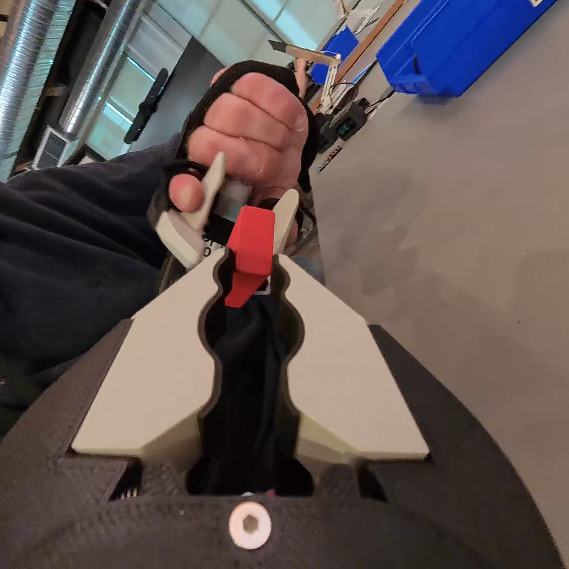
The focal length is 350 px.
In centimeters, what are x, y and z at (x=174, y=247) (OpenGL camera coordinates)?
(-5.9, 1.9, -17.6)

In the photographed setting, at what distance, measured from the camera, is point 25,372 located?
0.930 feet

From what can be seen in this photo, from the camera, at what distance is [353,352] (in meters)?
0.087

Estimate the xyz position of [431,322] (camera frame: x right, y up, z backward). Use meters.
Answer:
(0.110, -0.030, -0.279)

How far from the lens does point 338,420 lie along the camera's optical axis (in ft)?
0.230

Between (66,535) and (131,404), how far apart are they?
2.5 centimetres

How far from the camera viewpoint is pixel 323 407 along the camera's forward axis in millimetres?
72

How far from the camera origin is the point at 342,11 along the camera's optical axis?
216.1 centimetres

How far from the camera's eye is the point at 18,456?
0.057 metres

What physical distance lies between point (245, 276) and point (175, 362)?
0.070 metres

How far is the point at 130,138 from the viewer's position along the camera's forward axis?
12.184ft

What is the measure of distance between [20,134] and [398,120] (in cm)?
420.4

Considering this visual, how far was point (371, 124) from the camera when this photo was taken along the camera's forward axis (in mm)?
796

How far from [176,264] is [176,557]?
0.884 ft

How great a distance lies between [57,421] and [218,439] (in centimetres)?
28.8

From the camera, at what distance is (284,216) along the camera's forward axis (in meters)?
0.212

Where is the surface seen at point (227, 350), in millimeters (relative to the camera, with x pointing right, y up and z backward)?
(-66, -74, -380)

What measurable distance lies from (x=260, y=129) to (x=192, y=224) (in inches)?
3.21
